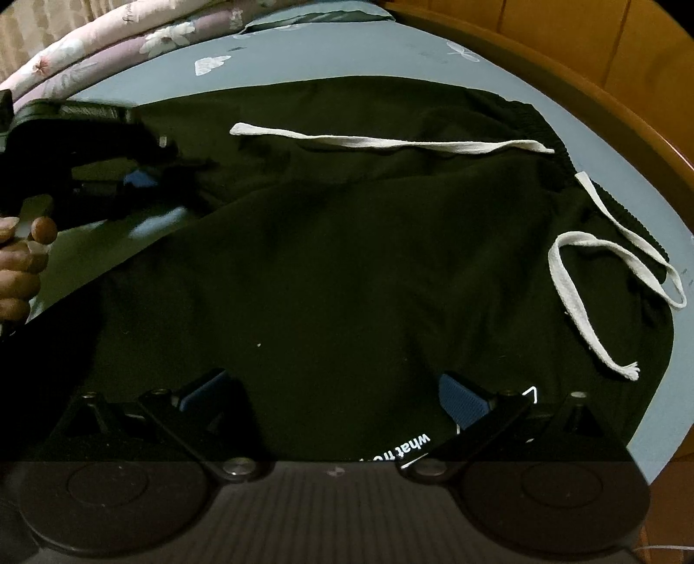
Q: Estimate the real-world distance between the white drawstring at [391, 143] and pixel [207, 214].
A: 141 millimeters
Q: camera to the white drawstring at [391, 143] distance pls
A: 218 millimeters
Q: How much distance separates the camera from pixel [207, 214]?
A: 202 millimeters
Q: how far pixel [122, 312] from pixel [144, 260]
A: 38 millimeters
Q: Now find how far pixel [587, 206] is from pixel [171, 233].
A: 293 millimeters
